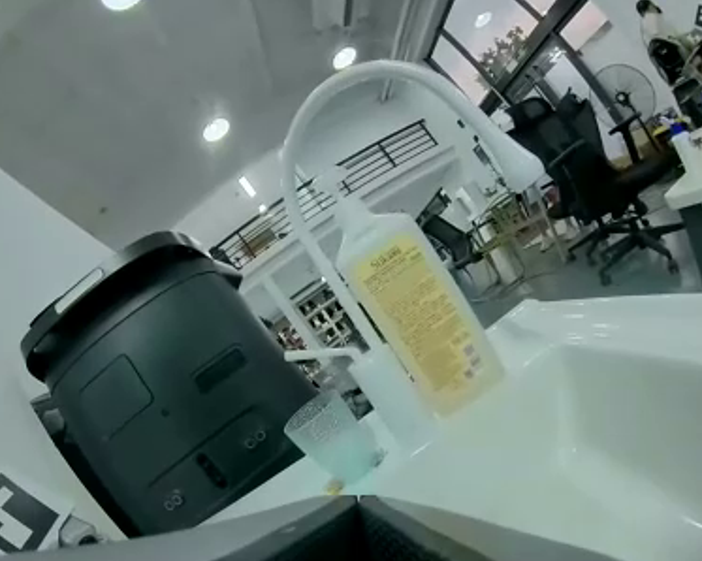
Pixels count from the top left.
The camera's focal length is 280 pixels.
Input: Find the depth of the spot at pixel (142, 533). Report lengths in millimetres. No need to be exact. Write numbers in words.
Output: Three hundred ninety millimetres
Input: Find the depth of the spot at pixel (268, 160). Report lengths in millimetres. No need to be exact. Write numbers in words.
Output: Five thousand eight hundred sixteen millimetres
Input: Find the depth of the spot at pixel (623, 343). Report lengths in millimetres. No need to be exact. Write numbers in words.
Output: One hundred ninety-four millimetres
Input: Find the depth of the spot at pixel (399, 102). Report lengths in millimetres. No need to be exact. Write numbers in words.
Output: Six thousand thirty-three millimetres
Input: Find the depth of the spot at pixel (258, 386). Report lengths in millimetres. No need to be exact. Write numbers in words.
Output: Five hundred fifty-seven millimetres
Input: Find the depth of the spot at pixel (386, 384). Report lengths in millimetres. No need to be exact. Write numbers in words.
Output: Two hundred eighty-seven millimetres
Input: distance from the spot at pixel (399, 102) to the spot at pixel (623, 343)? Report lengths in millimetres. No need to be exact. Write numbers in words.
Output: Seven thousand one hundred twelve millimetres
